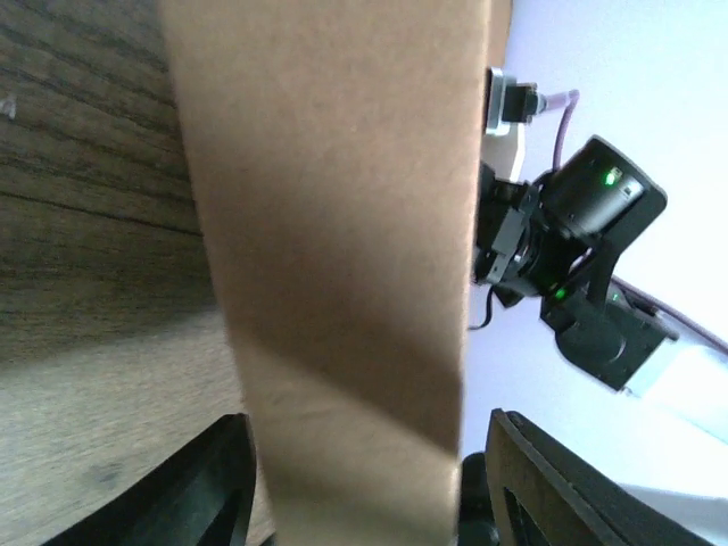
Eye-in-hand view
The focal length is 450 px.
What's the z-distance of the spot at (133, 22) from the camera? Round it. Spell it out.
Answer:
fourteen centimetres
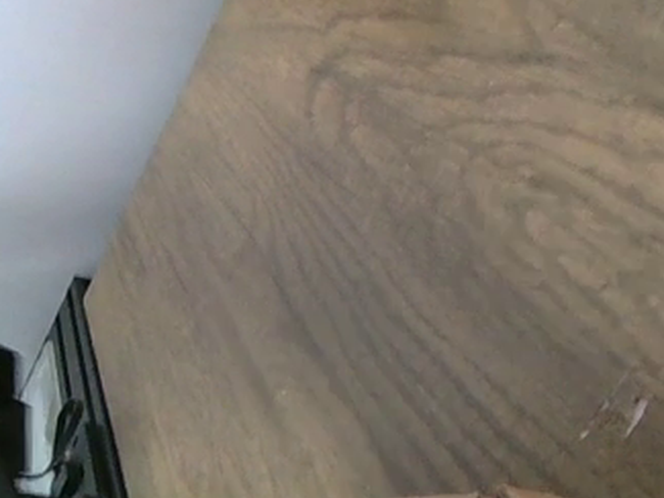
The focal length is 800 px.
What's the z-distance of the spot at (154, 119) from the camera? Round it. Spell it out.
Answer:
seventy-two centimetres
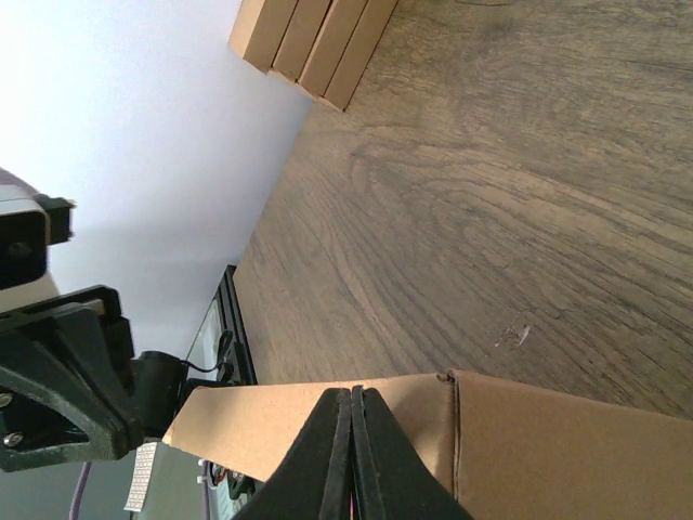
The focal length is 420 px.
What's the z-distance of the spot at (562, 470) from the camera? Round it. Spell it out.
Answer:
nine centimetres
